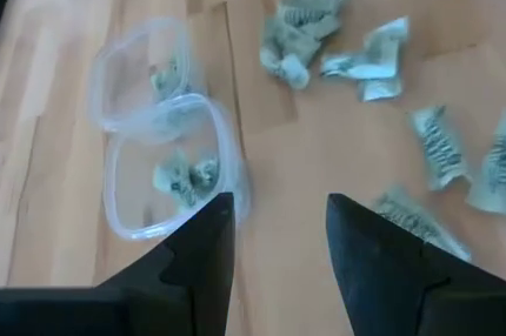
approach-axis distance from the jaw tips to the packet @ column 500, row 194: 7 centimetres
the packet @ column 500, row 194 left/right from fingers: 12 centimetres to the right
